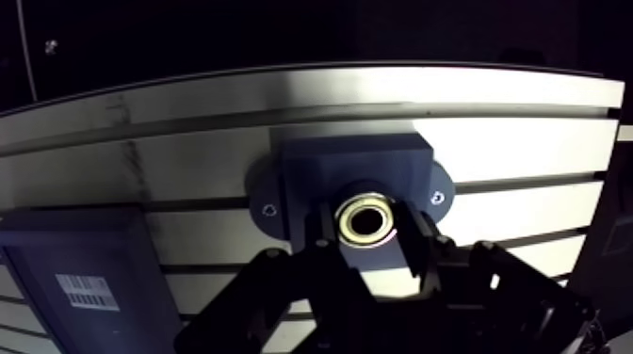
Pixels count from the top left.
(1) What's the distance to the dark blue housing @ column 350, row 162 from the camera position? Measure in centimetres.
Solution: 17.3 centimeters
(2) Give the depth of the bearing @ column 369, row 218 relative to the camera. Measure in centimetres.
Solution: 18.1 centimeters
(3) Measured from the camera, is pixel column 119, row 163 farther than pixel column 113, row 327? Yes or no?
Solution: no
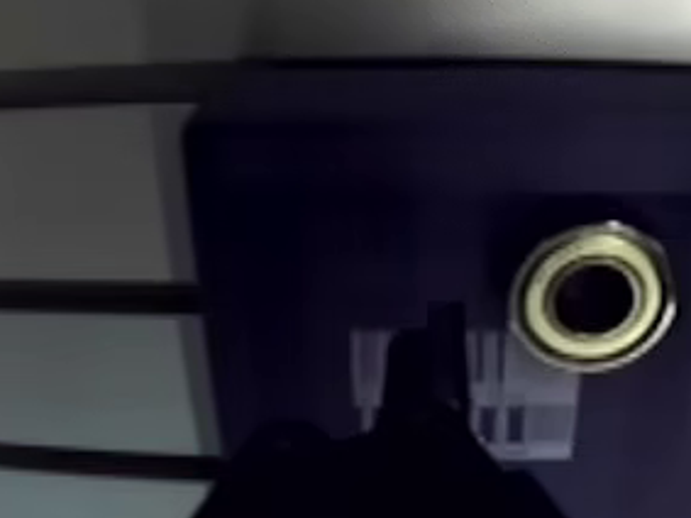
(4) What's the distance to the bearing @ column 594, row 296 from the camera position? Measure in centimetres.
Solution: 18.4 centimeters
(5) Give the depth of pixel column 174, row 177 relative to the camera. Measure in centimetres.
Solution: 19.4 centimeters
